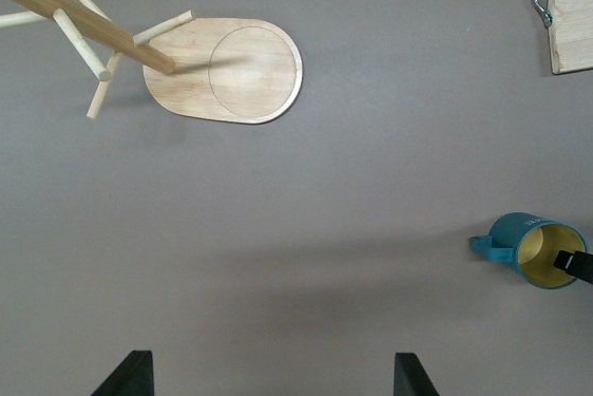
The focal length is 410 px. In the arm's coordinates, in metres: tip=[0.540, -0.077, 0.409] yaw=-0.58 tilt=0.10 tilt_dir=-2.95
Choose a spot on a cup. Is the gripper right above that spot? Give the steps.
Cup: at (504, 245)
Where the gripper would land: (314, 202)
Error right in the image: about 0.235 m
Error up in the image: about -0.047 m
Image right, in the arm's axes = (cos(yaw), sin(yaw)) = (cos(-0.58), sin(-0.58)) = (0.836, -0.548)
Image up, in the arm's axes = (-sin(yaw), cos(yaw)) = (0.548, 0.836)
Move = error right * image right + error up * image up = 0.235 * (0.836, -0.548) + (-0.047) * (0.548, 0.836) = (0.171, -0.168) m
Goal = tip + move = (0.540, -0.077) + (0.171, -0.168) = (0.711, -0.245) m
Length of the move = sqrt(0.171^2 + (-0.168)^2) = 0.240 m
Lined up (within 0.02 m)? 0.240 >= 0.02, so no
